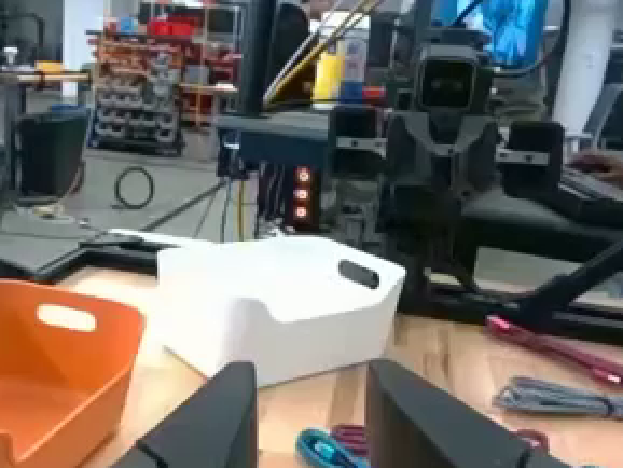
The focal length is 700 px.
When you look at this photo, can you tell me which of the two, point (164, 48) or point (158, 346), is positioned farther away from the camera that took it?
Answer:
point (164, 48)
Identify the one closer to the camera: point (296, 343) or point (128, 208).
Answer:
point (296, 343)
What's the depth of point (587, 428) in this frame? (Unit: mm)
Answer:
452 millimeters
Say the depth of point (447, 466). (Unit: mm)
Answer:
73 millimeters
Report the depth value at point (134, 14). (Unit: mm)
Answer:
4461 millimeters
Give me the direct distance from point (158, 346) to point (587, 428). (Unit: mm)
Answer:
290 millimeters
